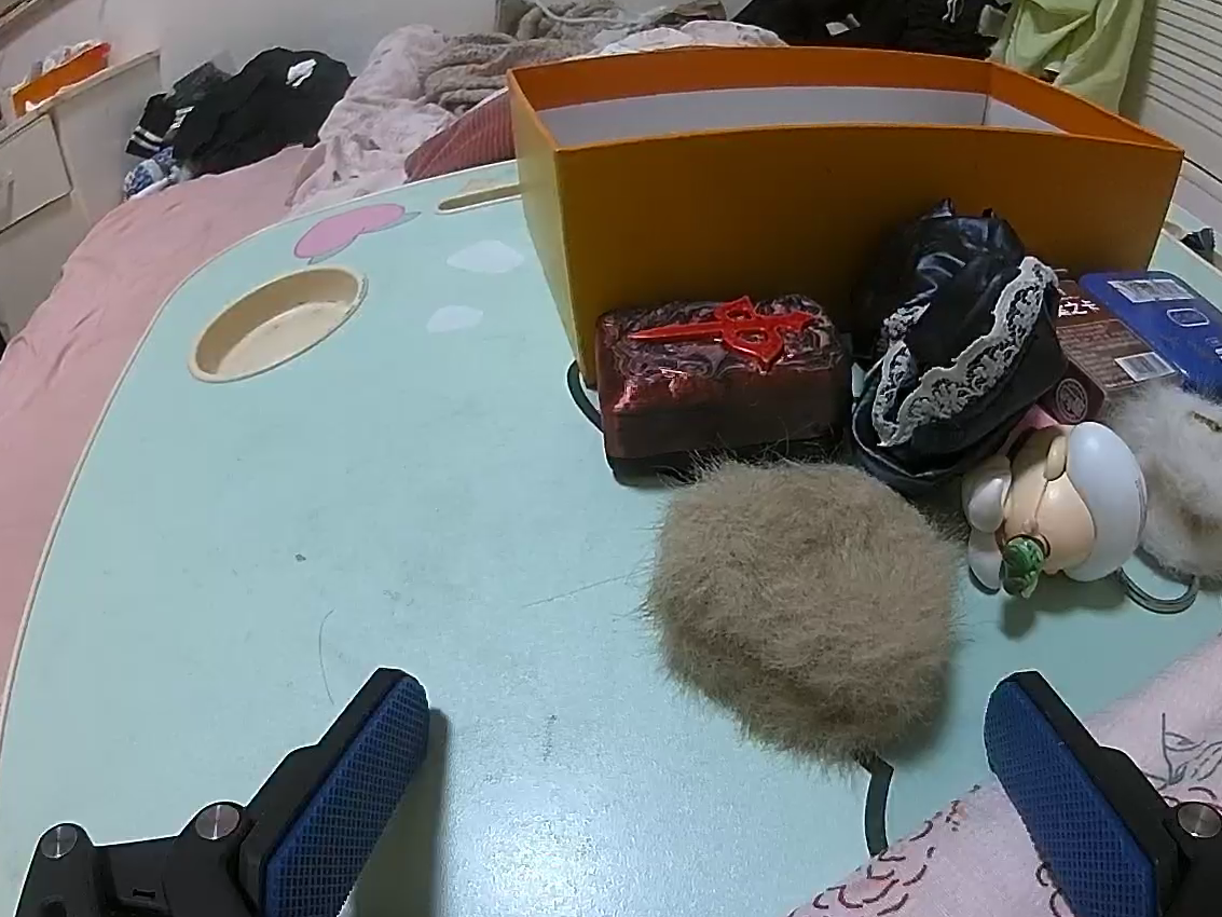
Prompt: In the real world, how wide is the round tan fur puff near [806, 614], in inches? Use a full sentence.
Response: The real width of the round tan fur puff near [806, 614] is roughly 2.4in.

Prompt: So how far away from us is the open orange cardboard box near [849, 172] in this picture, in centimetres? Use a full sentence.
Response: The open orange cardboard box near [849, 172] has a depth from the camera of 17.2cm.

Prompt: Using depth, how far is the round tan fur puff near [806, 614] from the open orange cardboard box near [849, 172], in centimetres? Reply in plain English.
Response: Straight-line distance, the round tan fur puff near [806, 614] to the open orange cardboard box near [849, 172]: 12.8cm.

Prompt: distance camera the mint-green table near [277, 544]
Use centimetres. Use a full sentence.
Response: From the lens, the mint-green table near [277, 544] is about 15.7cm away.

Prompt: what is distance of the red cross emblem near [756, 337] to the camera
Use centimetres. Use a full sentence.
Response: The depth of the red cross emblem near [756, 337] is 16.2cm.

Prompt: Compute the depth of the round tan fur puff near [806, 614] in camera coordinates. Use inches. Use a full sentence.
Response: In this image, the depth of the round tan fur puff near [806, 614] is roughly 4.5in.

